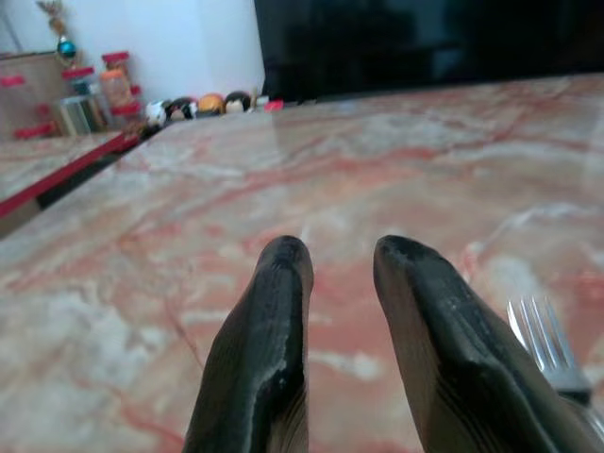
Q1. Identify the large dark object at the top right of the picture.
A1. A black screen

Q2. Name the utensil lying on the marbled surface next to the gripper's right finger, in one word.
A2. Fork

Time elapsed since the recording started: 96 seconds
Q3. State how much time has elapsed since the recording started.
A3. 96 seconds have elapsed since the recording started.

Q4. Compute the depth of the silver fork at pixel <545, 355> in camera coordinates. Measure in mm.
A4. 190 mm

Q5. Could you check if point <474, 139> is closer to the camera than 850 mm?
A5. Yes

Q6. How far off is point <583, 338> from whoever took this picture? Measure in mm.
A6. 200 mm

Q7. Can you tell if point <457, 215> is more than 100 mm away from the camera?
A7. Yes

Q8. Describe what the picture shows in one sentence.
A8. Two dark gripper fingers reach over a pink and cream marbled surface with a metal utensil at the right, and small figures, red-lidded jars and a large black panel in the blurry background.

